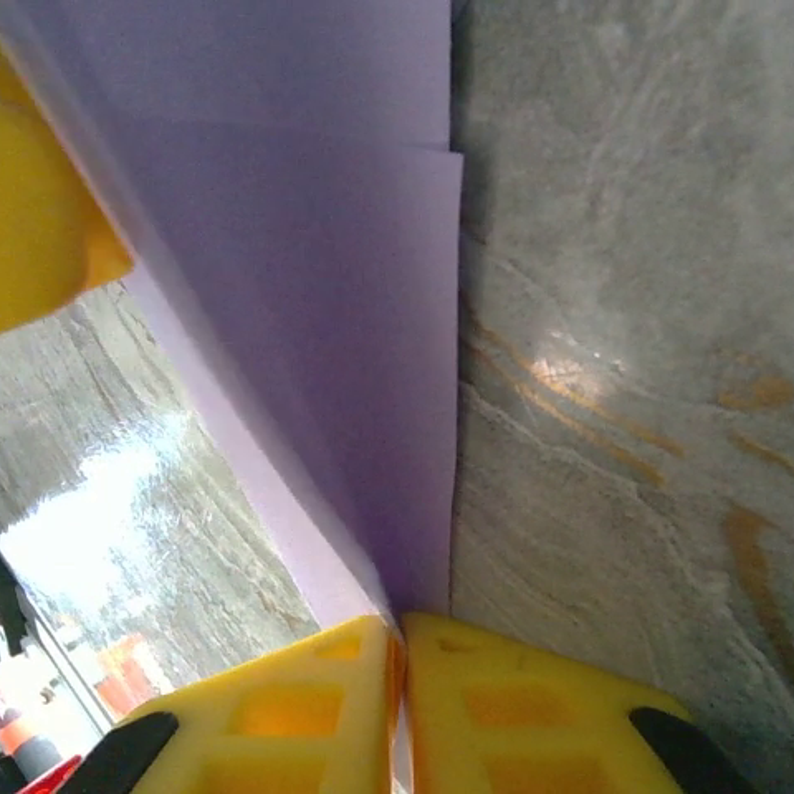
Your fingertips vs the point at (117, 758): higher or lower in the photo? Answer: higher
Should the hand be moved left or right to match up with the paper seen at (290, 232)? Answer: left
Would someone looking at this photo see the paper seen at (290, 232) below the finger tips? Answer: no
